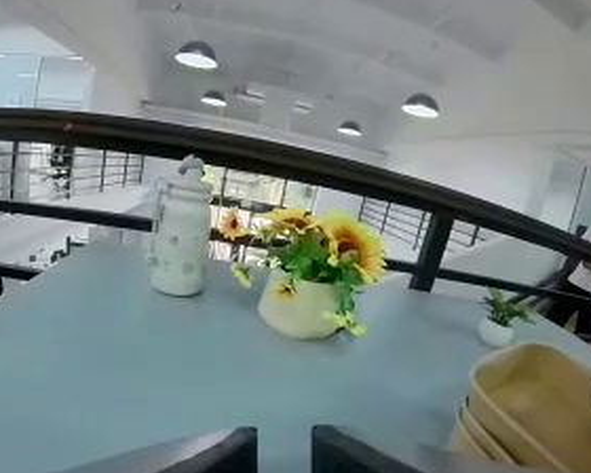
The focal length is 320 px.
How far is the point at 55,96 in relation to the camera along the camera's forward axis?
434.8 cm

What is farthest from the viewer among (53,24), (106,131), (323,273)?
(53,24)

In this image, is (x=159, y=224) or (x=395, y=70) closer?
(x=159, y=224)

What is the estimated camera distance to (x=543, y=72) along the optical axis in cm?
338.6

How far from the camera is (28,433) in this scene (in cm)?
15.8

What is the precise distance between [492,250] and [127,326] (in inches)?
125.58

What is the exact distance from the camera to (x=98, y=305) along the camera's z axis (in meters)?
0.359

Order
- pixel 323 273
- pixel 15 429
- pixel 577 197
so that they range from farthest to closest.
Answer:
pixel 577 197 > pixel 323 273 > pixel 15 429

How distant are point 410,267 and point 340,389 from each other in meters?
0.650

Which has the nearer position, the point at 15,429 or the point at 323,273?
the point at 15,429

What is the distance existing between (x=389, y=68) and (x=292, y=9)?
1838 millimetres

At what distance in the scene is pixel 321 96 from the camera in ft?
19.583

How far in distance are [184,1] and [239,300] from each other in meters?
5.090

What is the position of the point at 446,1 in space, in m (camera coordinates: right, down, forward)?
(1.807, -2.877, 3.296)

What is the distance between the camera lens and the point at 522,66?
365.5 cm

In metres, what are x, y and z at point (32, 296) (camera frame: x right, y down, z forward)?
(-0.334, 0.068, 0.331)

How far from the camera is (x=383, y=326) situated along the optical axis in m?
0.496

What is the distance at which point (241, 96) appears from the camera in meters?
6.020

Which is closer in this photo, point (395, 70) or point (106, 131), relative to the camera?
point (106, 131)

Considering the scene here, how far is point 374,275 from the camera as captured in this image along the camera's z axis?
1.238 ft

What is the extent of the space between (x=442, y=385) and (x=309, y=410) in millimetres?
192

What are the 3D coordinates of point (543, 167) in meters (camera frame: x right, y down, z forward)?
(3.197, -0.962, 3.594)

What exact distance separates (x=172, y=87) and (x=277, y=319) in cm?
688.6
